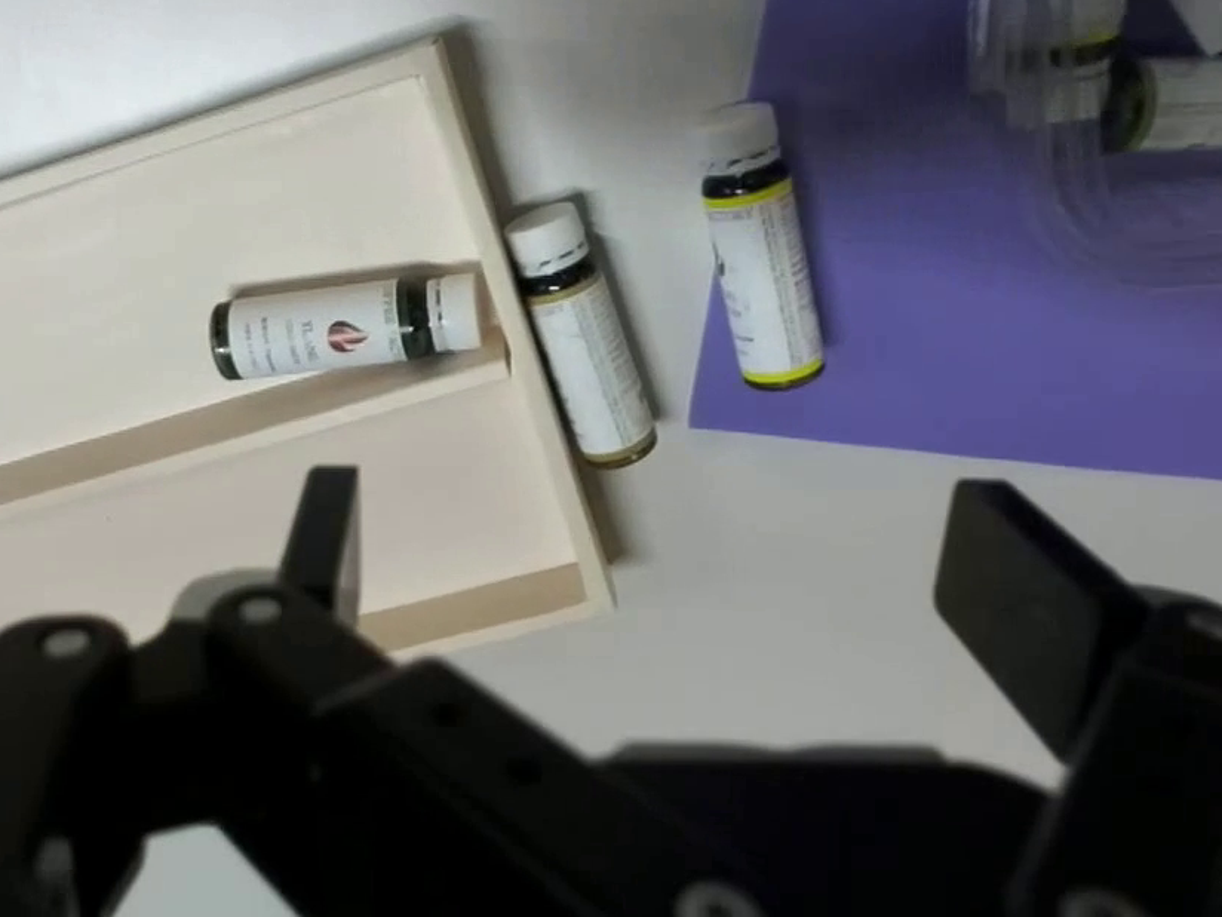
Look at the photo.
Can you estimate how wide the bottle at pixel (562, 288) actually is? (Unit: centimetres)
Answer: roughly 2.4 centimetres
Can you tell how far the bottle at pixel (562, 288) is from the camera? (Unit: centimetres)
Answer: 30.6 centimetres.
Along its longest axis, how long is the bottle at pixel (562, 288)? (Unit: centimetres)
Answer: Roughly 8.1 centimetres.
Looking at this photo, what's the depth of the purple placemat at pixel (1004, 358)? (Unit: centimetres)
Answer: The purple placemat at pixel (1004, 358) sits about 32.7 centimetres away.
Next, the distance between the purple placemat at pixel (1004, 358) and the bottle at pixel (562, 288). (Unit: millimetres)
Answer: 137 millimetres
